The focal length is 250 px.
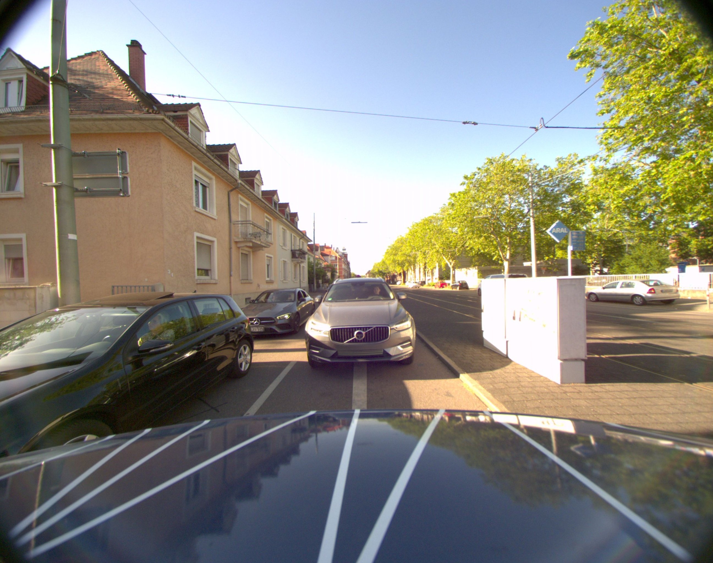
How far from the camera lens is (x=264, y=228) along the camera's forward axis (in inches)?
752

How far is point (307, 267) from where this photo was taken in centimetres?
3476

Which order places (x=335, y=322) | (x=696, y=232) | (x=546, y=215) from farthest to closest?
1. (x=696, y=232)
2. (x=546, y=215)
3. (x=335, y=322)

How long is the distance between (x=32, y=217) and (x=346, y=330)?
43.7 ft

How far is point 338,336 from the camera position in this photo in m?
3.81

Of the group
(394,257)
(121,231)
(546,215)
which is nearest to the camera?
(121,231)

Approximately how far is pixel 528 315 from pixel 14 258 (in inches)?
652

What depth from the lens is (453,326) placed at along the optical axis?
814 cm

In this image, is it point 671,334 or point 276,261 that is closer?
point 671,334

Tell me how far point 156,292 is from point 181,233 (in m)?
2.72

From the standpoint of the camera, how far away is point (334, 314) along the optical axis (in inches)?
183

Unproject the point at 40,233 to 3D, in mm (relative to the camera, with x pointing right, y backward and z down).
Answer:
(-11690, -9217, -1879)

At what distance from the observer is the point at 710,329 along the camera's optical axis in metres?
6.86

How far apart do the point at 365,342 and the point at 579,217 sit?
30.0 m

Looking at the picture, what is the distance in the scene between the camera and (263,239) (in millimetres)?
18998

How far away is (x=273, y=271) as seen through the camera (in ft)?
68.8

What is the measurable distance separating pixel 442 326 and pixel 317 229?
32123 mm

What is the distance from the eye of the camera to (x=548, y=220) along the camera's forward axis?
82.4ft

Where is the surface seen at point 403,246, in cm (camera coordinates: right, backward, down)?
(1352, -7378, -1114)

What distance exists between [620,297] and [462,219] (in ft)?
52.5

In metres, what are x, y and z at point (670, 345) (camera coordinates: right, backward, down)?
(6.74, -5.41, 1.32)

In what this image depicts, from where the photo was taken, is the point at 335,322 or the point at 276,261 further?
the point at 276,261
